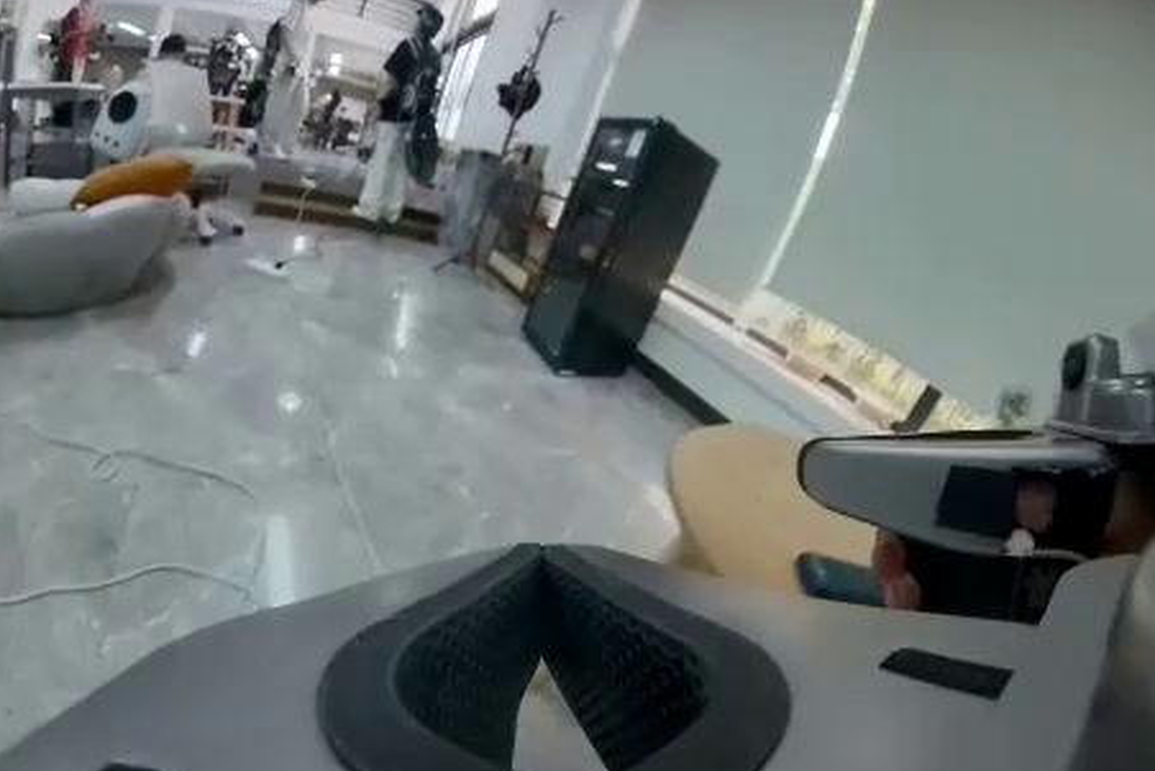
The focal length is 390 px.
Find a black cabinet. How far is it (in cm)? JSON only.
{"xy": [610, 242], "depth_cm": 138.8}
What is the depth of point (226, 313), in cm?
113.1
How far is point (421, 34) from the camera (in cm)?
216.0
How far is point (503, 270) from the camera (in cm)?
257.1
